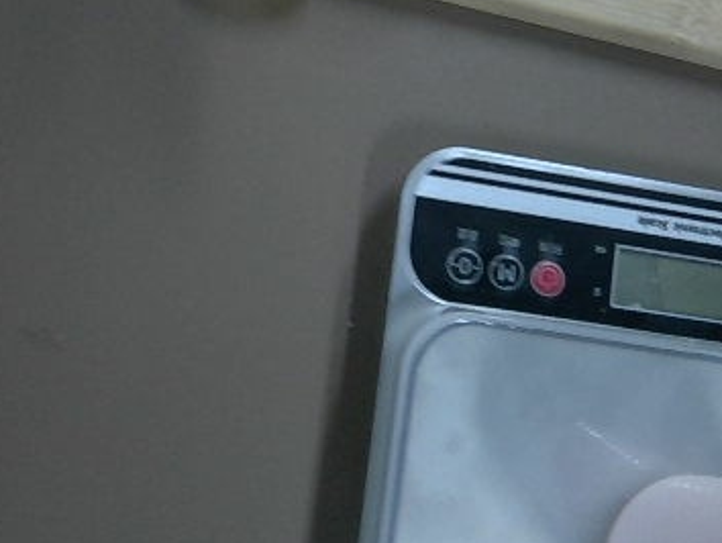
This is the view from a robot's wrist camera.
In the actual world, the spot at pixel x=472, y=346 is how far from the spot at pixel x=260, y=325? Give it in cm. Round it. 7 cm
Check: the spot at pixel x=472, y=346 nearer than 10 cm to camera? Return a boolean. false
Estimate the real-world distance between the spot at pixel x=535, y=386 and the spot at pixel x=345, y=468. Give it in cm. Round it. 7 cm
Distance of the spot at pixel x=351, y=443 from the lens? Give it in cm. Round it. 33 cm
Checking: how far is the spot at pixel x=229, y=107 from the spot at pixel x=351, y=443? Give it in cm. Round it. 12 cm
If I'm looking through this camera, how far away is the spot at pixel x=229, y=107? Give it in cm. Round it. 32 cm
Work out how far the spot at pixel x=506, y=443 is from the camera's viewpoint. Give it in cm. Round it. 30 cm
